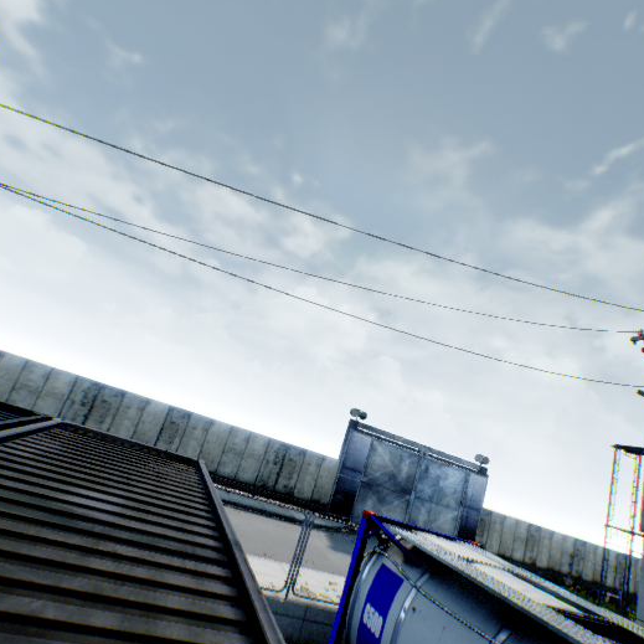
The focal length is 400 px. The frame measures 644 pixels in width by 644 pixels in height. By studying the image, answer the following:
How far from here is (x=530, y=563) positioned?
2913 cm

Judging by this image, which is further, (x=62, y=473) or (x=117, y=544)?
(x=62, y=473)

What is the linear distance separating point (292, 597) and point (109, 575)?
1002 cm

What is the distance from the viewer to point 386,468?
2614 centimetres

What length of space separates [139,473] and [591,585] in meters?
39.7

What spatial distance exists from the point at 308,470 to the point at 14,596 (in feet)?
78.7

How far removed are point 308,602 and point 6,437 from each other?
922 cm

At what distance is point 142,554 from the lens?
8.88ft

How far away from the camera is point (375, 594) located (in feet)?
22.1

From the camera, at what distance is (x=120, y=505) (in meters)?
3.65

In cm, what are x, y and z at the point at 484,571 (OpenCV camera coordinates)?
(243, 374, 582)

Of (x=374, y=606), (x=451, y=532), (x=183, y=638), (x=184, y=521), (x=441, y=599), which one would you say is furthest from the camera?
(x=451, y=532)

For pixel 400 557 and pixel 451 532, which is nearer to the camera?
pixel 400 557

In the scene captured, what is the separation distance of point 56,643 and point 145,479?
359 cm

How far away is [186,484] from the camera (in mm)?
5480

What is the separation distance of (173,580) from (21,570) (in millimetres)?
833

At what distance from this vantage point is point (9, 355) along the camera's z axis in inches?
794

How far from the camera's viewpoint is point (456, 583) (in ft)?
19.1

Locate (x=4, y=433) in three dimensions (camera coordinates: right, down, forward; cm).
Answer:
(-352, 125, 439)

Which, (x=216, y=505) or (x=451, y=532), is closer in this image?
(x=216, y=505)

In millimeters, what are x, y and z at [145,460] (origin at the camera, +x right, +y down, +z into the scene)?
(-2755, 2192, 6167)

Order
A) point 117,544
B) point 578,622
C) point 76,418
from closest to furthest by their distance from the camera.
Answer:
point 117,544, point 578,622, point 76,418

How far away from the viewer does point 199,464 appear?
275 inches
